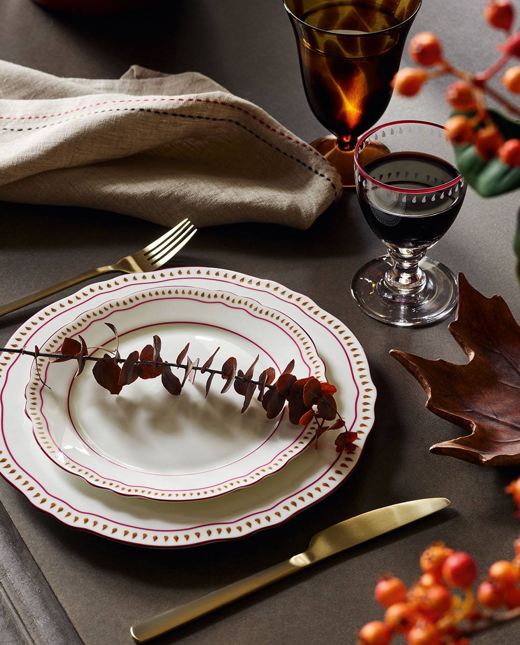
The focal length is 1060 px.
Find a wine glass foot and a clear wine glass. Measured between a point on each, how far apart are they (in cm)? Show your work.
Wine glass foot: at (403, 303), depth ≈ 83.6 cm
Clear wine glass: at (408, 221), depth ≈ 76.8 cm
Offset in the image plane ≈ 5.8 cm
Depth offset = 83.6 − 76.8 = 6.8 cm
Distance = √(offset in the image plane² + depth offset²) = √(5.8² + 6.8²) = 8.9 cm
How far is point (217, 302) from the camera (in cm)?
80.3
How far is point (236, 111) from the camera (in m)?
0.936
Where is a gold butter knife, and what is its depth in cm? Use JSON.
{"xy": [295, 564], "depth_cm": 66.5}
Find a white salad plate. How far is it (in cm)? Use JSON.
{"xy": [162, 419], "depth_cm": 73.8}
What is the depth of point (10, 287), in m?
0.871
